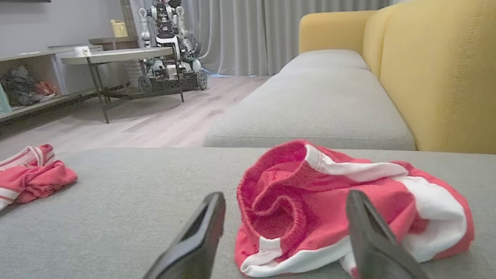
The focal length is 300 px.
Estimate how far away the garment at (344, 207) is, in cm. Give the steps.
Physical span: about 21.2 cm
Edge pixels: (240, 209), (468, 206)
Span in the image = sqrt((468 - 240)^2 + (209 - 206)^2) = 228 px
Distance = focal length * physical span / span in the image = 300 * 21.2 / 228 = 27.9 cm
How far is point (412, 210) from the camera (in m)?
0.25
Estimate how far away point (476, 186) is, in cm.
40.4
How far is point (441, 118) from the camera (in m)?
0.67
